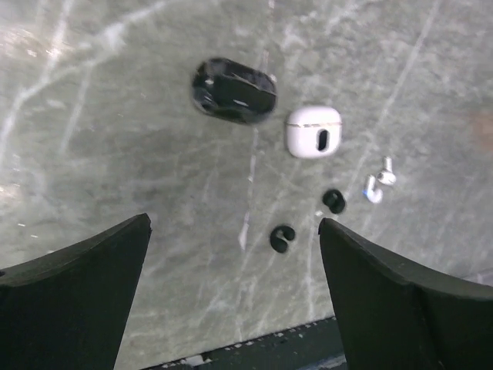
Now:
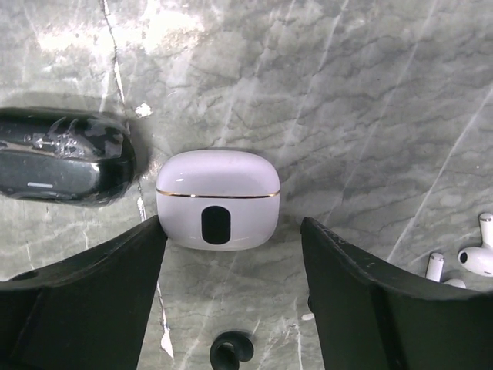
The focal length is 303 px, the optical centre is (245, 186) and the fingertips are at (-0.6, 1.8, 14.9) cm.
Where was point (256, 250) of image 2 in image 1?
[304, 168]
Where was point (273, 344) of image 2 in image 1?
[300, 234]
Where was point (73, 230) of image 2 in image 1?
[213, 145]
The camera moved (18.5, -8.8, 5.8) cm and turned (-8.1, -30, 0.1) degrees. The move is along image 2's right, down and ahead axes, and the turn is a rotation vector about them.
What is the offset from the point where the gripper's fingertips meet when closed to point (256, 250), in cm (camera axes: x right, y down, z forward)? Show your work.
Match in image 1: (304, 168)
Lens distortion: small
Corrected for the turn = (304, 168) rotated by (8.1, 30, -0.1) degrees = (513, 111)
Disparity in x = 513 - 256 = 257 px
Pixels from centre = 513 - 245 = 268 px
Depth = (focal length × move right - pixels from centre × move ahead) / disparity = (303 × 18.5 - 268 × 5.8) / 257 = (5605.5 - 1554.4) / 257 = 4051.1 / 257 = 15.8 cm
Right of the camera = (x - centre x) × depth / focal length = (256 - 245) × 15.8 / 303 = 0.6 cm
Down from the camera = (y - centre y) × depth / focal length = (250 - 186) × 15.8 / 303 = 3.3 cm
Offset = (right, down, depth) - fingertips = (0.6, 3.3, 15.8) - (-0.6, 1.8, 14.9) = (1.2, 1.5, 0.9) cm
Between the fingers? maybe
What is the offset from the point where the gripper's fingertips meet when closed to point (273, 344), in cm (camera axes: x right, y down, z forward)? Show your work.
Match in image 1: (300, 234)
Lens distortion: small
Corrected for the turn = (300, 234) rotated by (8.1, 30, -0.1) degrees = (500, 197)
Disparity in x = 500 - 273 = 227 px
Pixels from centre = 500 - 245 = 255 px
Depth = (focal length × move right - pixels from centre × move ahead) / disparity = (303 × 18.5 - 255 × 5.8) / 227 = (5605.5 - 1479) / 227 = 4126.5 / 227 = 18.2 cm
Right of the camera = (x - centre x) × depth / focal length = (273 - 245) × 18.2 / 303 = 1.7 cm
Down from the camera = (y - centre y) × depth / focal length = (344 - 186) × 18.2 / 303 = 9.5 cm
Offset = (right, down, depth) - fingertips = (1.7, 9.5, 18.2) - (-0.6, 1.8, 14.9) = (2.3, 7.7, 3.3) cm
Between the fingers? no
